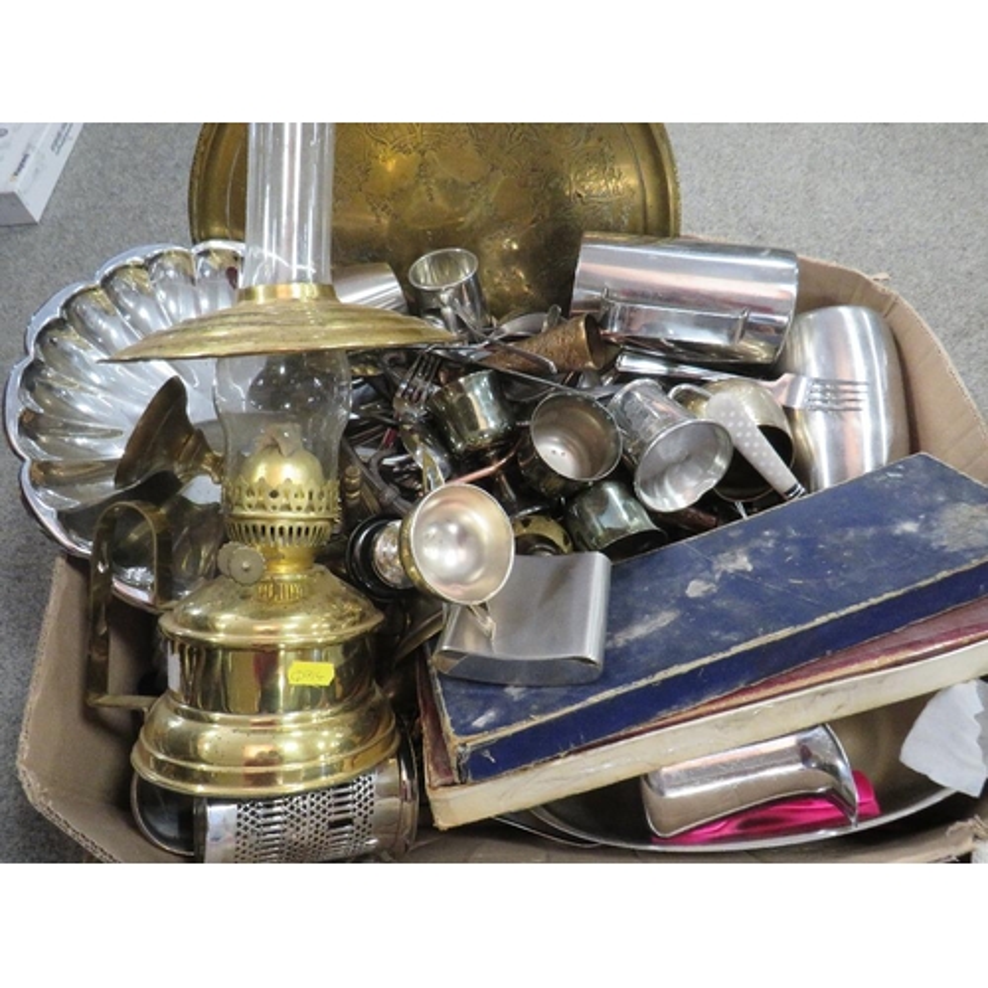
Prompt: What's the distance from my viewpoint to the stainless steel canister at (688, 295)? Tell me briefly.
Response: Looks like 36 inches.

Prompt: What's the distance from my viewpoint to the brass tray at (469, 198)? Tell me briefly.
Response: Looks like 39 inches.

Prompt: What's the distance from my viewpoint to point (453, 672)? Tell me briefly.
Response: Looks like 31 inches.

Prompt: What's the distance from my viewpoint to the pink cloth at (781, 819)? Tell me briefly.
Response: Looks like 32 inches.

